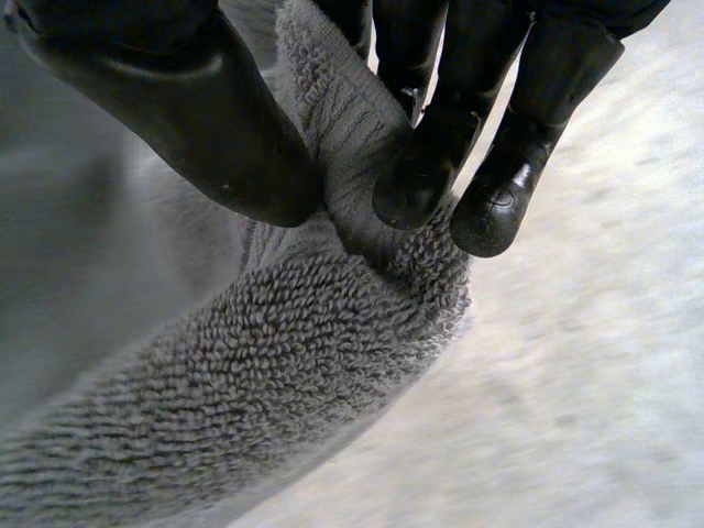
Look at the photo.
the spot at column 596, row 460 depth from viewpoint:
45.5 centimeters
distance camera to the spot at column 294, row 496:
47.4 centimeters
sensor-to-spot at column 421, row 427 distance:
47.5 centimeters
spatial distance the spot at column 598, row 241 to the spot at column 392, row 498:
37.4 centimeters
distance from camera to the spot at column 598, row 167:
52.3 centimeters
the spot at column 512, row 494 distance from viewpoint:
45.2 centimeters
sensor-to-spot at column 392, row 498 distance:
46.1 centimeters
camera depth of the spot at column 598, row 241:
50.5 centimeters
